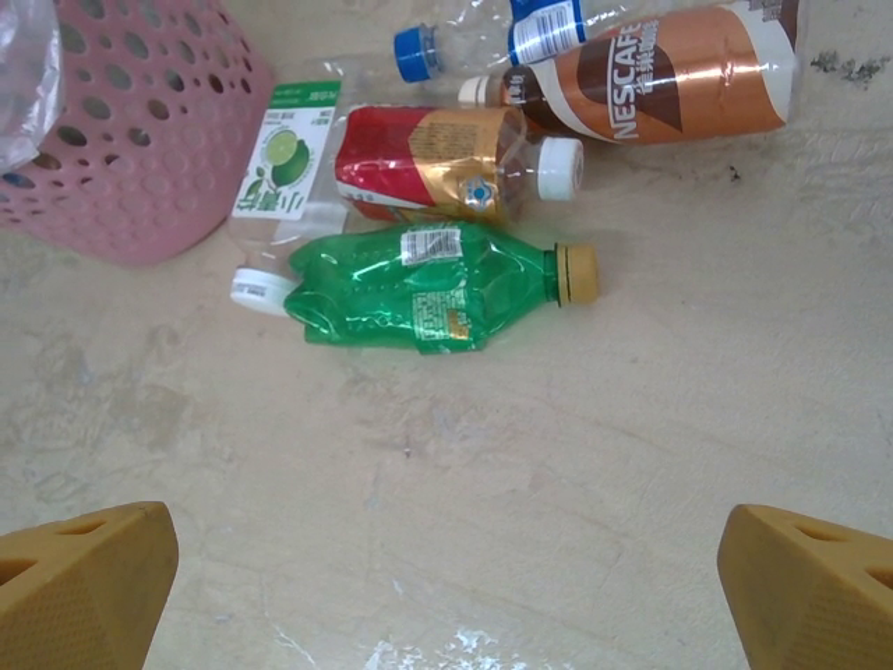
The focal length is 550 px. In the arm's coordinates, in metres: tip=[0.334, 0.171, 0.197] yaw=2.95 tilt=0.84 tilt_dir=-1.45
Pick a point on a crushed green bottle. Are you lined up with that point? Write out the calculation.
Crushed green bottle: at (436, 289)
Spot straight below the gripper: (576, 518)
Gap right in the image ≈ -0.060 m
Gap up in the image ≈ 0.112 m
Image right, in the arm's axes = (cos(yaw), sin(yaw)) = (cos(2.95), sin(2.95)) = (-0.982, 0.190)
Image up, in the arm's axes = (-sin(yaw), cos(yaw)) = (-0.190, -0.982)
Move = gap right × image right + gap up × image up = -0.060 × (-0.982, 0.190) + 0.112 × (-0.190, -0.982) = (0.038, -0.121) m
Target = tip + move = (0.334, 0.171) + (0.038, -0.121) = (0.372, 0.050) m
Distance to move = √(0.038² + (-0.121)²) = 0.127 m
Lined up (within 0.02 m)? 0.127 ≥ 0.02, so no
